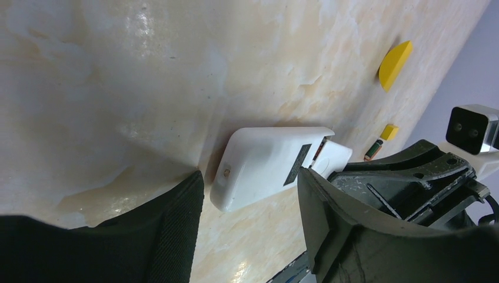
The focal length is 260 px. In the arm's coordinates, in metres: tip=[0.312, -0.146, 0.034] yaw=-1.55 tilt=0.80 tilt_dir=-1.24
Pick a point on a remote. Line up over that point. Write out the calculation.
Remote: at (262, 168)
Spot straight below the gripper: (249, 171)
Gap right in the picture ≈ 0.012 m
Gap up in the picture ≈ -0.005 m
Picture right, in the arm's axes = (cos(yaw), sin(yaw)) = (cos(-1.55), sin(-1.55)) = (0.021, -1.000)
Picture up, in the arm's axes = (-sin(yaw), cos(yaw)) = (1.000, 0.021)
Move = gap right * picture right + gap up * picture up = 0.012 * (0.021, -1.000) + (-0.005) * (1.000, 0.021) = (-0.005, -0.012) m
New position = tip + move = (0.312, -0.146) + (-0.005, -0.012) = (0.307, -0.158) m
Length of the move = sqrt((-0.005)^2 + (-0.012)^2) = 0.013 m
Already lined up (within 0.02 m)? 0.013 < 0.02, so yes
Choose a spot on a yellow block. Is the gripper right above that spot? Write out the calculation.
Yellow block: at (389, 131)
Spot straight below the gripper: (249, 171)
Gap right in the picture ≈ 0.344 m
Gap up in the picture ≈ -0.144 m, after correcting for the viewing angle (in raw pixels, the point is above the landing spot)
Picture right, in the arm's axes = (cos(yaw), sin(yaw)) = (cos(-1.55), sin(-1.55)) = (0.021, -1.000)
Picture up, in the arm's axes = (-sin(yaw), cos(yaw)) = (1.000, 0.021)
Move = gap right * picture right + gap up * picture up = 0.344 * (0.021, -1.000) + (-0.144) * (1.000, 0.021) = (-0.137, -0.347) m
New position = tip + move = (0.312, -0.146) + (-0.137, -0.347) = (0.175, -0.493) m
Length of the move = sqrt((-0.137)^2 + (-0.347)^2) = 0.373 m
Lined up (within 0.02 m)? 0.373 >= 0.02, so no
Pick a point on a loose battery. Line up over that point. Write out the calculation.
Loose battery: at (372, 150)
Spot straight below the gripper: (249, 171)
Gap right in the picture ≈ 0.306 m
Gap up in the picture ≈ -0.166 m, after correcting for the viewing angle (in raw pixels, the point is above the landing spot)
Picture right, in the arm's axes = (cos(yaw), sin(yaw)) = (cos(-1.55), sin(-1.55)) = (0.021, -1.000)
Picture up, in the arm's axes = (-sin(yaw), cos(yaw)) = (1.000, 0.021)
Move = gap right * picture right + gap up * picture up = 0.306 * (0.021, -1.000) + (-0.166) * (1.000, 0.021) = (-0.160, -0.309) m
New position = tip + move = (0.312, -0.146) + (-0.160, -0.309) = (0.152, -0.455) m
Length of the move = sqrt((-0.160)^2 + (-0.309)^2) = 0.348 m
Already lined up (within 0.02 m)? 0.348 >= 0.02, so no
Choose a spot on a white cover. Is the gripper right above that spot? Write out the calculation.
White cover: at (334, 156)
Spot straight below the gripper: (249, 171)
Gap right in the picture ≈ 0.099 m
Gap up in the picture ≈ -0.043 m, after correcting for the viewing angle (in raw pixels, the point is above the landing spot)
Picture right, in the arm's axes = (cos(yaw), sin(yaw)) = (cos(-1.55), sin(-1.55)) = (0.021, -1.000)
Picture up, in the arm's axes = (-sin(yaw), cos(yaw)) = (1.000, 0.021)
Move = gap right * picture right + gap up * picture up = 0.099 * (0.021, -1.000) + (-0.043) * (1.000, 0.021) = (-0.041, -0.100) m
New position = tip + move = (0.312, -0.146) + (-0.041, -0.100) = (0.271, -0.246) m
Length of the move = sqrt((-0.041)^2 + (-0.100)^2) = 0.108 m
Lined up (within 0.02 m)? 0.108 >= 0.02, so no
